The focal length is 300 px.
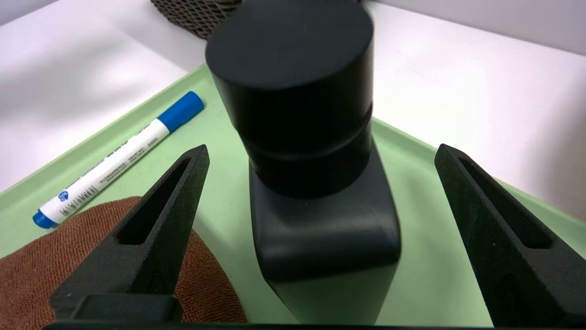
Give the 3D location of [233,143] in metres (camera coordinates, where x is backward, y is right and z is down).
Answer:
(-0.233, -0.048, -0.018)

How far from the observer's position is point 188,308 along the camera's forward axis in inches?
4.83

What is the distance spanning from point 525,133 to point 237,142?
8.12 inches

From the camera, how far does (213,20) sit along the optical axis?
0.267 metres

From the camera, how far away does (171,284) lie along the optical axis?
82mm

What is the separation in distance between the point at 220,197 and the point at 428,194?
135 millimetres

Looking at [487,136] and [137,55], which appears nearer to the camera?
[487,136]

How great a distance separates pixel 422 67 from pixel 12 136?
15.39 inches

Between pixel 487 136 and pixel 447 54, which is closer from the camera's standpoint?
pixel 487 136

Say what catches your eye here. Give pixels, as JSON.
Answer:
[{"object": "pump bottle", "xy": [311, 138]}]

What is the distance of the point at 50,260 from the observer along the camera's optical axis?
13.1 centimetres

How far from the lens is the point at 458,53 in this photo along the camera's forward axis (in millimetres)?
264

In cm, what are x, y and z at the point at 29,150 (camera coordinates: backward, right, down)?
(-26.9, -24.3, -1.5)

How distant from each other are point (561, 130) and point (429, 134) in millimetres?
84

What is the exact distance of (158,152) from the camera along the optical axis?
0.239 m

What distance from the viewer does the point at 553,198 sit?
17.1 centimetres

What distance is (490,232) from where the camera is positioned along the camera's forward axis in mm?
81

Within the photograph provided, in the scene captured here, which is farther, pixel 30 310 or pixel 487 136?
pixel 487 136
